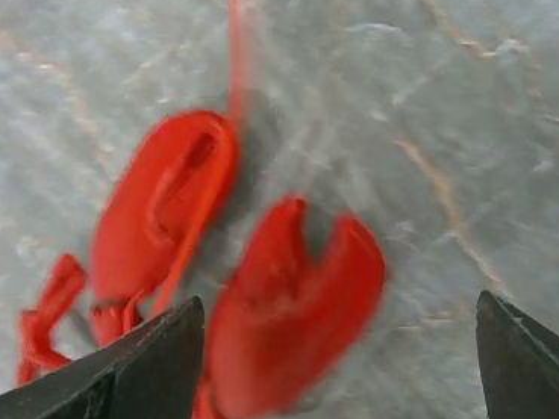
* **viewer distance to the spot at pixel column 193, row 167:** 19.8 cm
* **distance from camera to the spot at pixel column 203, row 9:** 18.5 cm
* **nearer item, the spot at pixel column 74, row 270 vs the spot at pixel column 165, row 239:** the spot at pixel column 165, row 239
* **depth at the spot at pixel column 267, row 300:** 18.5 cm
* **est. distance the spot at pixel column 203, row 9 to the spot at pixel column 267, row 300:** 9.1 cm
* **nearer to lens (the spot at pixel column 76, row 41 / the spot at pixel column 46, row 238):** the spot at pixel column 76, row 41
